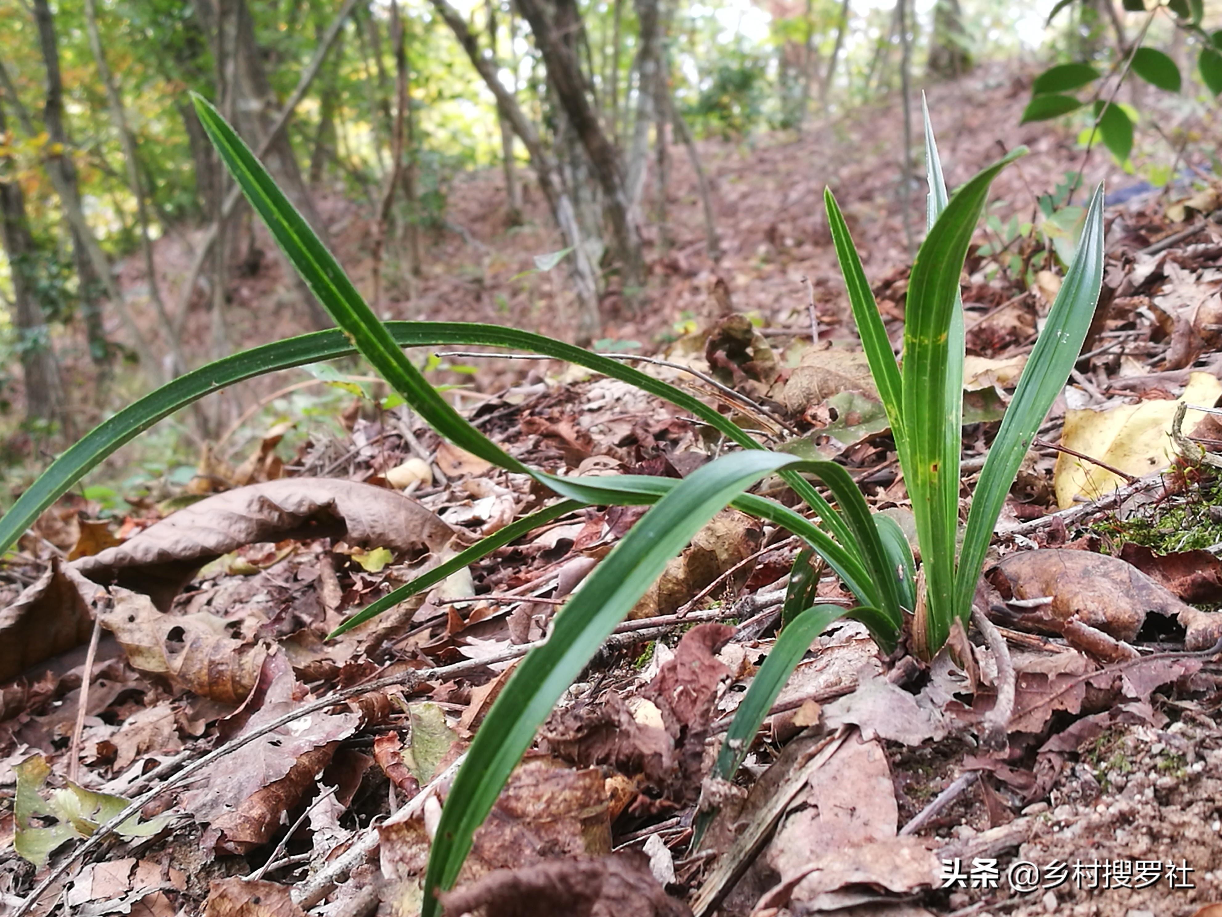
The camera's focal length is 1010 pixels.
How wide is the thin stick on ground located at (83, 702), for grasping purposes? roughly 0.003 m
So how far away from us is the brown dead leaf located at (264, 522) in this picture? roughly 0.355 m
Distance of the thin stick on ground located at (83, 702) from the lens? roughly 0.303 m
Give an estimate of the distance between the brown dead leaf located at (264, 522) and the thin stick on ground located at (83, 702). roughly 0.081 m
